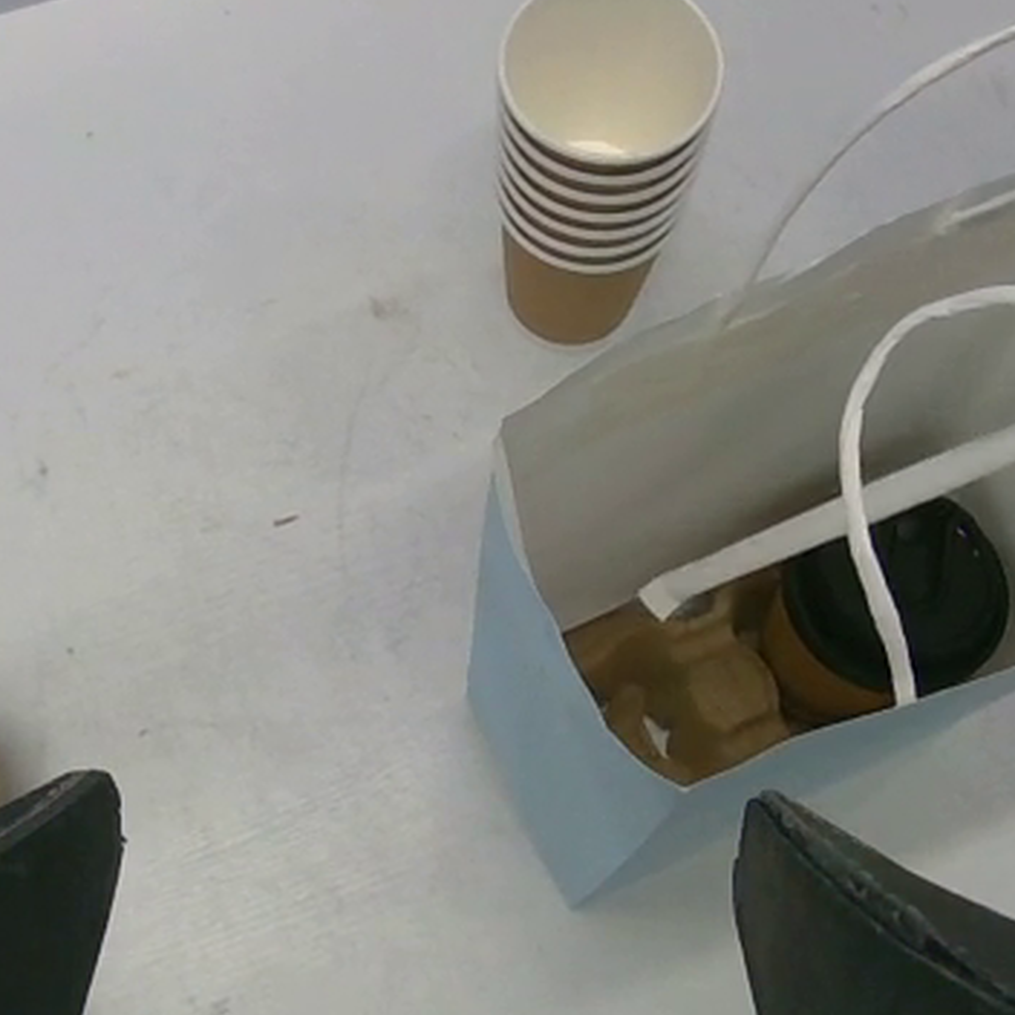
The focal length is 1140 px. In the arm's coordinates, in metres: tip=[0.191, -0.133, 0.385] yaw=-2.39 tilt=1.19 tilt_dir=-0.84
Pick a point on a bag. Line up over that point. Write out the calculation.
Bag: pixel (687, 439)
Going straight down, the gripper lands at: (415, 966)
Error right in the image ≈ 0.085 m
Error up in the image ≈ 0.159 m
Image right, in the arm's axes = (cos(yaw), sin(yaw)) = (cos(-2.39), sin(-2.39)) = (-0.731, -0.683)
Image up, in the arm's axes = (-sin(yaw), cos(yaw)) = (0.683, -0.731)
Move = error right × image right + error up × image up = 0.085 × (-0.731, -0.683) + 0.159 × (0.683, -0.731) = (0.046, -0.174) m
Goal = tip + move = (0.191, -0.133) + (0.046, -0.174) = (0.237, -0.307) m
Length of the move = √(0.046² + (-0.174)²) = 0.180 m
Already lined up (within 0.02 m)? 0.180 ≥ 0.02, so no
